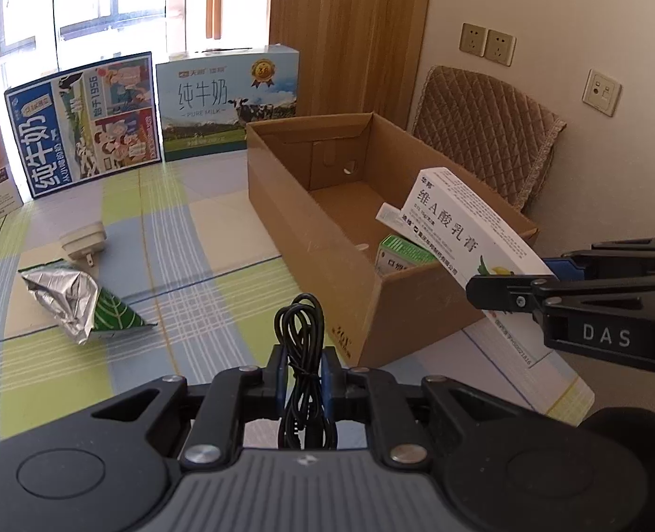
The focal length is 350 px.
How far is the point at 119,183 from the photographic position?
54.4cm

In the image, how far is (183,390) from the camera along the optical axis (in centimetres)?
8.6

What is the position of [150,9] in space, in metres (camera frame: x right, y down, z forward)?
(-0.894, -1.347, 1.286)

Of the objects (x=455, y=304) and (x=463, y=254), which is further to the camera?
(x=455, y=304)

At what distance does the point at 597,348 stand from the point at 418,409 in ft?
0.248

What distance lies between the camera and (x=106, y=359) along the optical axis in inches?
11.80

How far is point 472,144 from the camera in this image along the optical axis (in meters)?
0.818

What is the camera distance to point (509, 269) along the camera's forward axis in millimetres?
166

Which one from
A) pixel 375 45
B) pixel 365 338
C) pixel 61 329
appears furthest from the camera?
pixel 375 45

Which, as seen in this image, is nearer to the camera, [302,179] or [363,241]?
[363,241]

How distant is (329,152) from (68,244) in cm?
40.3

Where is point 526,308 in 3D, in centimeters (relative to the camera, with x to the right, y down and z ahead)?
(9.3, 1.9, 14.4)

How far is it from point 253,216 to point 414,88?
785 millimetres

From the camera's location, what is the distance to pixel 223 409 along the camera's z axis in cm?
7.5

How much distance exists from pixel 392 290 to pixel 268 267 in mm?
216

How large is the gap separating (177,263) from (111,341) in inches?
5.38

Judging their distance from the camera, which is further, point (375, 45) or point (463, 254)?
point (375, 45)

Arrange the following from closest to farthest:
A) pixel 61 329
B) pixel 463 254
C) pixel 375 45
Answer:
pixel 463 254 < pixel 61 329 < pixel 375 45

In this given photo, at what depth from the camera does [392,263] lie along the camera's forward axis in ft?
1.283

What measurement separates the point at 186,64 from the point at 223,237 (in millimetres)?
336

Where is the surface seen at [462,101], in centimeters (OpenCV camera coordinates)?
(36.1, -43.1, 80.6)

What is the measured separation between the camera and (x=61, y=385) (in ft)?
0.869

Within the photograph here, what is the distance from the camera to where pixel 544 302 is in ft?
0.394
